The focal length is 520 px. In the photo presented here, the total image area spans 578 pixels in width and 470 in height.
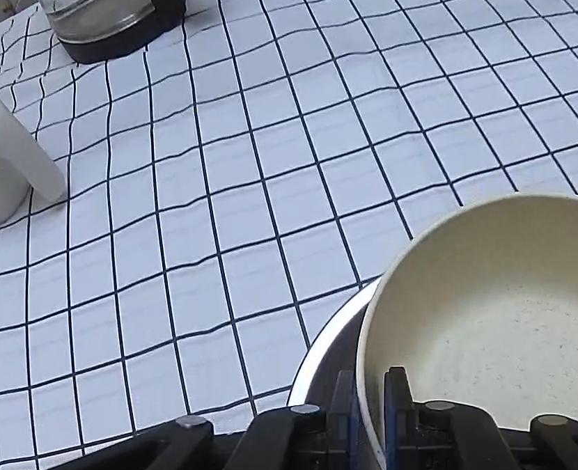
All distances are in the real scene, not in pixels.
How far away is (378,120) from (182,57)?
0.20m

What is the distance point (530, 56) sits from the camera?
1.229 ft

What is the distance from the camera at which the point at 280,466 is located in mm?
79

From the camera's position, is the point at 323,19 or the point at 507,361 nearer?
the point at 507,361

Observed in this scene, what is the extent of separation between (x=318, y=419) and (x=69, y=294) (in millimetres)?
285

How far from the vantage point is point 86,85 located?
0.46 meters

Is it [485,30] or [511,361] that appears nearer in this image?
[511,361]

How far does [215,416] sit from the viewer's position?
0.28 m

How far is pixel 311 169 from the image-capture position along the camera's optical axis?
354mm

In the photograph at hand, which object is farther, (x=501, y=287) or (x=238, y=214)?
(x=238, y=214)

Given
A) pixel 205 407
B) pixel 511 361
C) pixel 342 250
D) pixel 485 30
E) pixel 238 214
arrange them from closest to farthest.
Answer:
pixel 511 361
pixel 205 407
pixel 342 250
pixel 238 214
pixel 485 30

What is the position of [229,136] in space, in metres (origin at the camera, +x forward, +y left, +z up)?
(0.383, 0.045, 0.073)

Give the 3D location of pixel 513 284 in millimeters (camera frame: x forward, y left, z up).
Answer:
(168, -77, -17)

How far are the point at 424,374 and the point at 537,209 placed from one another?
0.220 feet

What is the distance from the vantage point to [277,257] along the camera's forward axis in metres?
0.32

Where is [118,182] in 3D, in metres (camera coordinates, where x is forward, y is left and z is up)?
(0.384, 0.131, 0.040)

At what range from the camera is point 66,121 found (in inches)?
17.16

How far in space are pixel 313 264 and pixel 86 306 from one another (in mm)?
158

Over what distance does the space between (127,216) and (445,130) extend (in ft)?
0.76

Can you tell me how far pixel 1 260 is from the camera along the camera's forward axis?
373 millimetres

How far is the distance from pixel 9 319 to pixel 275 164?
228 mm

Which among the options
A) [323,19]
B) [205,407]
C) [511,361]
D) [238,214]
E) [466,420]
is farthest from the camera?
[323,19]

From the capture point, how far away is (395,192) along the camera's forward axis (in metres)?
0.33
